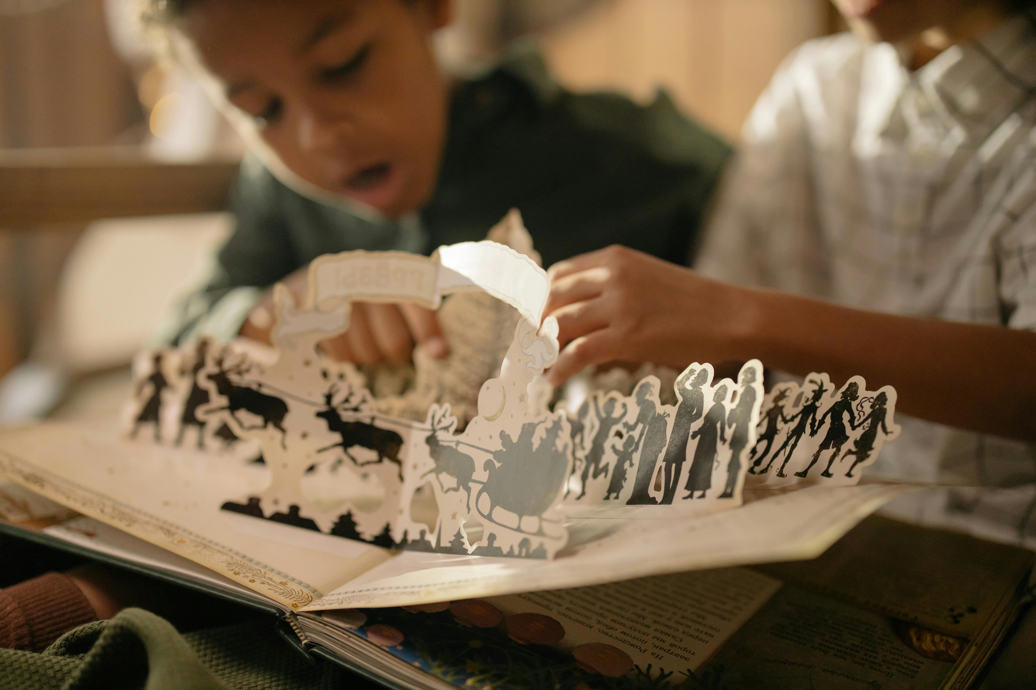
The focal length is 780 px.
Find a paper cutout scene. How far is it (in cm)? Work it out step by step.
Position in the image: (482, 414)
Edges: (135, 393), (881, 445)
Apparent span = √((881 − 135)² + (445 − 393)²) = 748 px
Actual span ≈ 32.0 cm
Depth = focal length × actual span ÷ apparent span = 780 × 32.0 ÷ 748 = 33.4 cm
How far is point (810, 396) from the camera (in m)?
0.288
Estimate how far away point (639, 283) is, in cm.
34.0
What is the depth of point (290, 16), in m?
0.434
